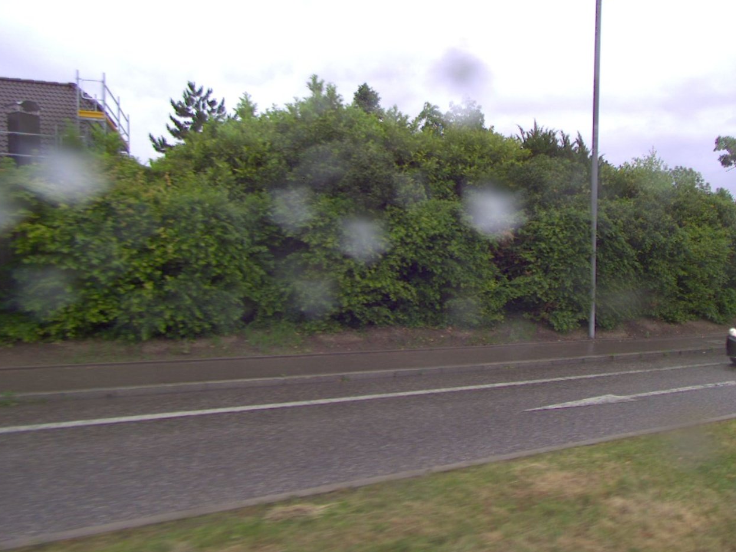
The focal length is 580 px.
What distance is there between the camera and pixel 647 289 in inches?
629

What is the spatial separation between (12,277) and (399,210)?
273 inches

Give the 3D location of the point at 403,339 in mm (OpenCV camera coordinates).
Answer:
(711, 1236, 11638)

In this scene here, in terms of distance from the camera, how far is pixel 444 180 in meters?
14.9

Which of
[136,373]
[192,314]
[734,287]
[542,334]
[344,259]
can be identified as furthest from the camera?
[734,287]

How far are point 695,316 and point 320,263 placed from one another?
494 inches

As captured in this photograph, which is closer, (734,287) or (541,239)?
(541,239)

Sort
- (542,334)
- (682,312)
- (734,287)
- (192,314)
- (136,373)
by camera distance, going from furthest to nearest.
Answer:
1. (734,287)
2. (682,312)
3. (542,334)
4. (192,314)
5. (136,373)

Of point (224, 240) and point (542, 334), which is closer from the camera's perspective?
point (224, 240)

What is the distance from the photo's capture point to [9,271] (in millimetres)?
9423

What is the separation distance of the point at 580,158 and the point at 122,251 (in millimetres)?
12409

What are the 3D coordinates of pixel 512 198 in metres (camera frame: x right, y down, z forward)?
(3.68, -1.89, 14.56)

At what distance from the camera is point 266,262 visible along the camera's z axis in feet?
36.8

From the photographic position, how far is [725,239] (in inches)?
694

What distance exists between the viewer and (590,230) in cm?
1392

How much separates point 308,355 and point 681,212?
41.8 ft

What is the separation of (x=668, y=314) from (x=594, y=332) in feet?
11.7

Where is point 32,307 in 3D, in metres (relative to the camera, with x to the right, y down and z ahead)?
(-5.02, 0.46, 9.13)

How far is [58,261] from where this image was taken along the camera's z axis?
9057mm

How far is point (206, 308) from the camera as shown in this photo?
33.7 ft

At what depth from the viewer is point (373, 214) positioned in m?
11.8

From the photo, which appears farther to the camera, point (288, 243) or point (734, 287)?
point (734, 287)

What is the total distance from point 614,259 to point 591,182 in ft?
6.54
